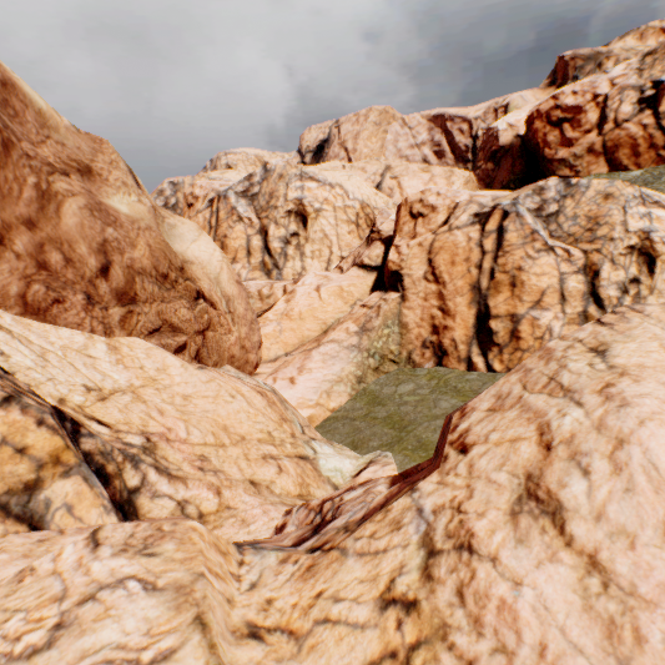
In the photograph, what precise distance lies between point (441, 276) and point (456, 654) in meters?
18.2

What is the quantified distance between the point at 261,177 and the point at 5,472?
38157 mm

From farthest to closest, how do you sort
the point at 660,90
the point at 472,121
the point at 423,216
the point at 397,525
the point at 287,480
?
the point at 472,121 → the point at 660,90 → the point at 423,216 → the point at 287,480 → the point at 397,525

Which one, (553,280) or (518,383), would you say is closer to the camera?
(518,383)

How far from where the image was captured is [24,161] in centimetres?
993

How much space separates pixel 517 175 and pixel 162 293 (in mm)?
59880

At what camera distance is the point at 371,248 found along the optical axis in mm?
25715

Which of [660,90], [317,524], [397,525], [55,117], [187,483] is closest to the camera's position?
[397,525]

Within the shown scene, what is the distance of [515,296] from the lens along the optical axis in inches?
649

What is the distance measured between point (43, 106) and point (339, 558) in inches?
565

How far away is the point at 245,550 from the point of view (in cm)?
352

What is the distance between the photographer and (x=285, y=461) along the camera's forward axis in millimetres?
10495

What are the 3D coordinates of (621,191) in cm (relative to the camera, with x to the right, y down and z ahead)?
(1222, -591, 1645)

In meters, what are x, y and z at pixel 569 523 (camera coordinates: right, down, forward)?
(1.53, 1.24, 2.43)

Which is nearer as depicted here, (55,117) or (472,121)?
(55,117)

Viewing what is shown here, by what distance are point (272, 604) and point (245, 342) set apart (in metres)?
15.3

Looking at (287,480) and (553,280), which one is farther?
(553,280)

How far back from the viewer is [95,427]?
765cm

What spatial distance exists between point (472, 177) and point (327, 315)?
38.3 metres

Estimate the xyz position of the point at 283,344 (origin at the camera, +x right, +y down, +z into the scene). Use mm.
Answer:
(-2536, 716, 21433)

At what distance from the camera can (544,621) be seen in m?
2.20

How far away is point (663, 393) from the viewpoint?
261cm

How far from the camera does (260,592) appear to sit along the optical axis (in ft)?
9.99
